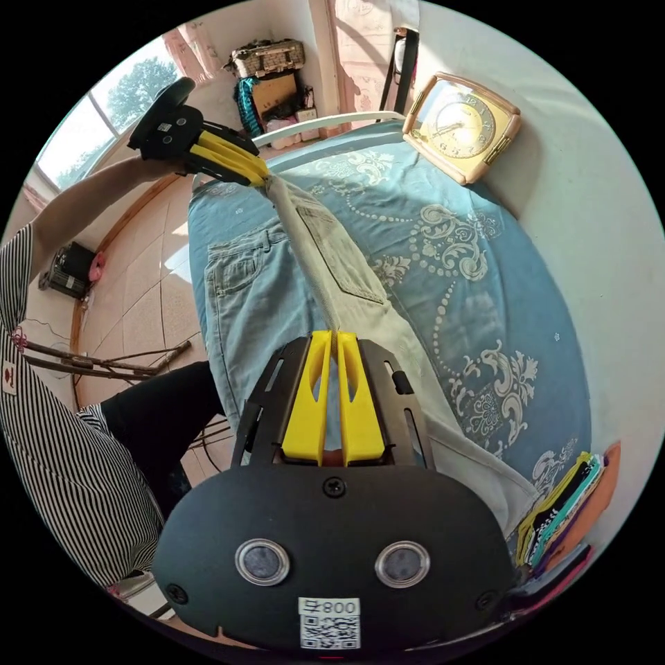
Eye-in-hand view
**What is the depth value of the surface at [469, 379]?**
approx. 41.2cm

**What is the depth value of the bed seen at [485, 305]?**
approx. 43.9cm

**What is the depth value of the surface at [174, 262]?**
approx. 141.8cm

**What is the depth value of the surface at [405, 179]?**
approx. 54.4cm

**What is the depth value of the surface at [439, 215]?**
approx. 50.3cm

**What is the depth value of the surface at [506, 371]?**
approx. 39.9cm

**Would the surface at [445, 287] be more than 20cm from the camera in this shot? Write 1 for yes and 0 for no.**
1

